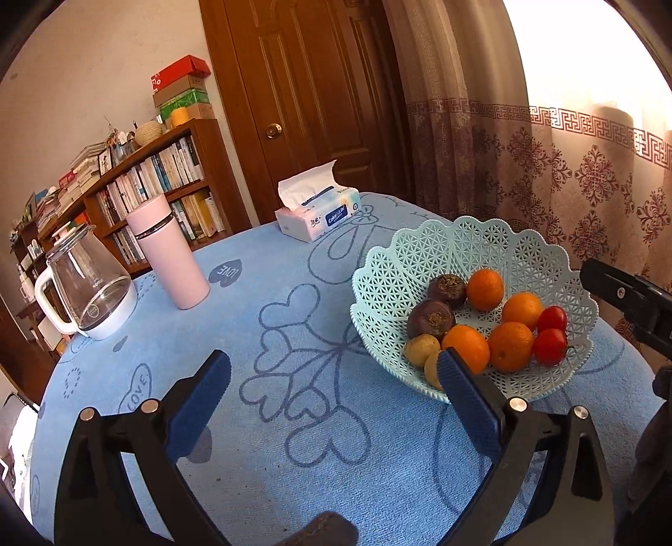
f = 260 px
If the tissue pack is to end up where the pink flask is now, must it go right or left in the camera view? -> Left.
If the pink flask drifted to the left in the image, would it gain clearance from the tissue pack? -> Yes.
